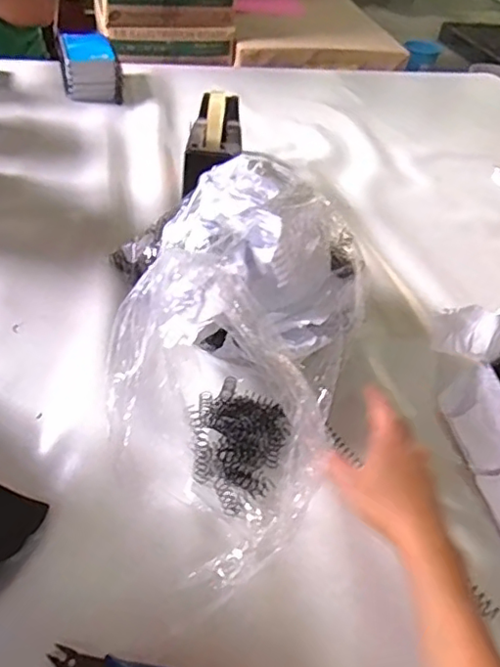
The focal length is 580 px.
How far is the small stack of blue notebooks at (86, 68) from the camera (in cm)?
105.4
